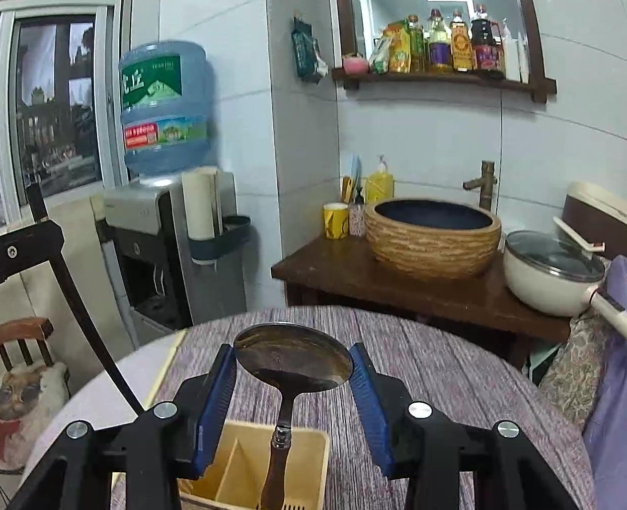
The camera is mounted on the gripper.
camera depth of pixel (x=407, y=243):
26.6 in.
farther from lens, pixel (x=535, y=197) or pixel (x=54, y=145):
Pixel (x=535, y=197).
pixel (x=228, y=98) z distance from camera:
31.4 in.
